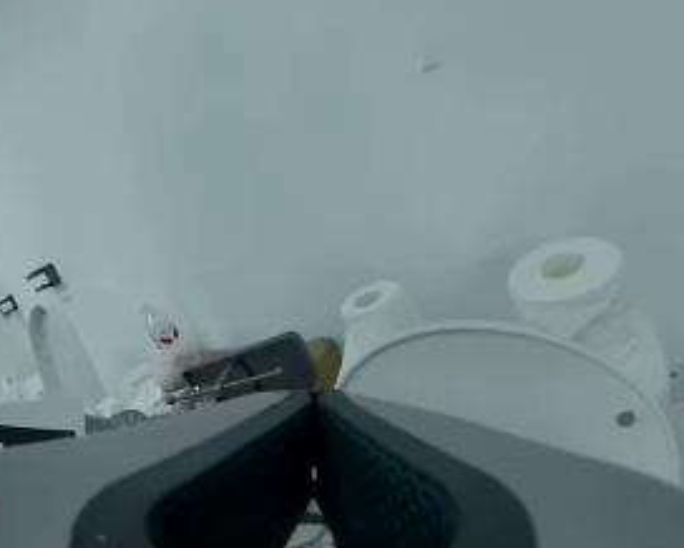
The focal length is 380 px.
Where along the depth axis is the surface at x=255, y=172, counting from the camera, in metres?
0.695
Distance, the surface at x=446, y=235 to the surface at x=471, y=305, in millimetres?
132
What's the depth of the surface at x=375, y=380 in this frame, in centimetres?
39.1
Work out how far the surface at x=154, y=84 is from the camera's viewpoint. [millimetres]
709
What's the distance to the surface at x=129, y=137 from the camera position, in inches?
32.2
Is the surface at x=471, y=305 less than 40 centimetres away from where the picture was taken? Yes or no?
No
